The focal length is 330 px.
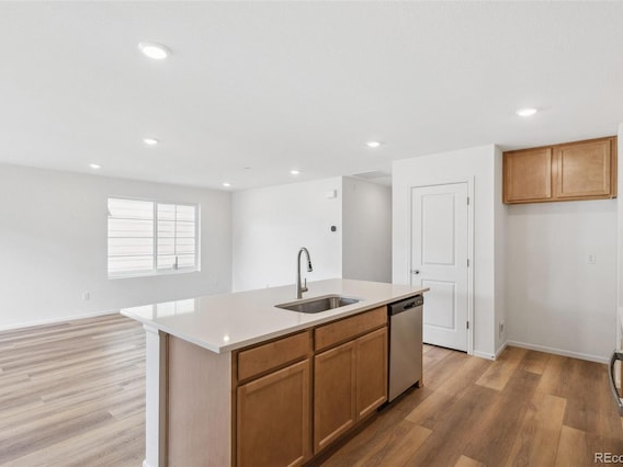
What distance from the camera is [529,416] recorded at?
2466 millimetres

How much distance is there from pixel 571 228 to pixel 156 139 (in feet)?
15.1

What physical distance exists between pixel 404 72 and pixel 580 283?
321 centimetres

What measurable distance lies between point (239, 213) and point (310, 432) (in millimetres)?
5892

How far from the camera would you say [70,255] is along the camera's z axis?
5345 mm

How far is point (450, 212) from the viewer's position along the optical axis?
12.8 ft

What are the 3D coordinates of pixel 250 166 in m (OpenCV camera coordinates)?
(-0.86, -0.96, 4.78)

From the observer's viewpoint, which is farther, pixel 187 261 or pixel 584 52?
pixel 187 261

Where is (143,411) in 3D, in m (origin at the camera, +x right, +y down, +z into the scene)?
(-1.27, 1.35, 2.55)

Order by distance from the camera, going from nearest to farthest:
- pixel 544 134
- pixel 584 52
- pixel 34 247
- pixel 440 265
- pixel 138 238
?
pixel 584 52 → pixel 544 134 → pixel 440 265 → pixel 34 247 → pixel 138 238

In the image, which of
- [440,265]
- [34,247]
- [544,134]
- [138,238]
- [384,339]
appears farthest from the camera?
[138,238]

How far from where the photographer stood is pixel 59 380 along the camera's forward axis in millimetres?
3105

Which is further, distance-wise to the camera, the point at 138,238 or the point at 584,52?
the point at 138,238

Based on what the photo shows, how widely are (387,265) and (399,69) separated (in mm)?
4810

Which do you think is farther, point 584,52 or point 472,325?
point 472,325

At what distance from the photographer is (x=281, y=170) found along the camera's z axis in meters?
5.11

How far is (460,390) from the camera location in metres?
2.88

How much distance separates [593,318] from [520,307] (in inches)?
26.6

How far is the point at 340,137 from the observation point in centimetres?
343

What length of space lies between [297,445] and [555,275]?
11.5 ft

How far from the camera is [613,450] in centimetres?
205

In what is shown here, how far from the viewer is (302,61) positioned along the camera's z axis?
1943mm

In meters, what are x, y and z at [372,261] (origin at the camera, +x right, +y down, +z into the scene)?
(1.11, 0.51, 6.07)
